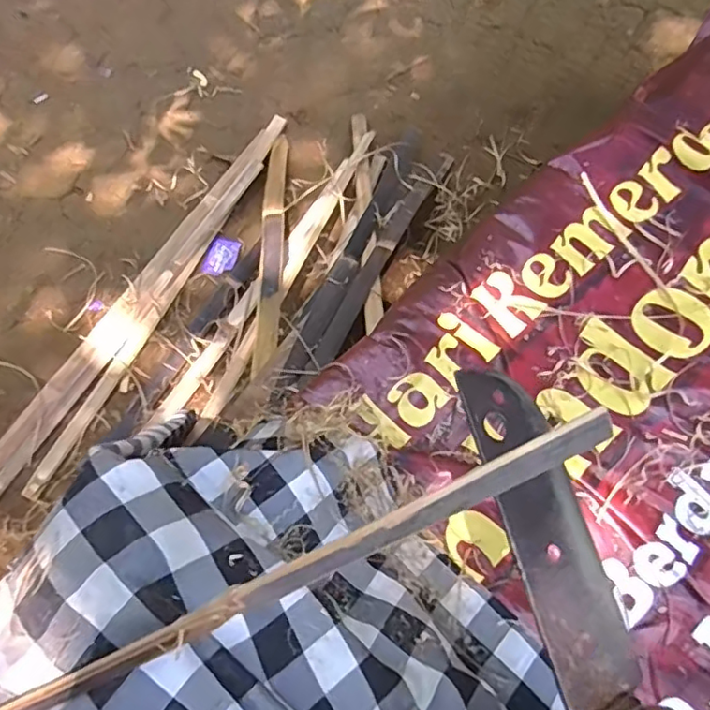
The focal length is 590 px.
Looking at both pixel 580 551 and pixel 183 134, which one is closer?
pixel 580 551

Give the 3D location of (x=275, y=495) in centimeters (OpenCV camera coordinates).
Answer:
(-6.5, 11.5, 48.6)

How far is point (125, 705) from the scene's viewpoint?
1.127 ft

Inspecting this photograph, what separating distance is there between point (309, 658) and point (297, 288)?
2.681ft

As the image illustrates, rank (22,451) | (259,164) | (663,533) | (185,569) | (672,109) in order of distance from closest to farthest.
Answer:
(185,569), (663,533), (672,109), (22,451), (259,164)

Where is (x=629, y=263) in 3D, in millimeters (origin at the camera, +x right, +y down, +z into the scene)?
(311, -103, 669)

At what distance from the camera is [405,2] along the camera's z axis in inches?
54.98

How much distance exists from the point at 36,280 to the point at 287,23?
2.646ft

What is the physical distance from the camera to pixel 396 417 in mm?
619

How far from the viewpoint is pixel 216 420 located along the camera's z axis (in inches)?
34.08

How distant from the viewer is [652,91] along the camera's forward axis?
0.760 metres

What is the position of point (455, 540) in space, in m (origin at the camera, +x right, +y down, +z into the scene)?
(0.095, 0.176, 0.559)

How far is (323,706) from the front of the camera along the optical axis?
1.259ft

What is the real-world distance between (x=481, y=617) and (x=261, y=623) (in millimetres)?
225

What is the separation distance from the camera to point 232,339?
3.554 ft

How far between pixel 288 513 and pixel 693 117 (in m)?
0.680

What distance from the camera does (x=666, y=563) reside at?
21.50 inches

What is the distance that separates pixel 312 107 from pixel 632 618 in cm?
112.3

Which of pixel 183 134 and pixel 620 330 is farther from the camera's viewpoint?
pixel 183 134

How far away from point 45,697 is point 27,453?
0.782 meters

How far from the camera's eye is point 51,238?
1.181m

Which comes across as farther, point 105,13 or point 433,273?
point 105,13

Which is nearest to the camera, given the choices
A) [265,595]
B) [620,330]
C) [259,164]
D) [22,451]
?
[265,595]
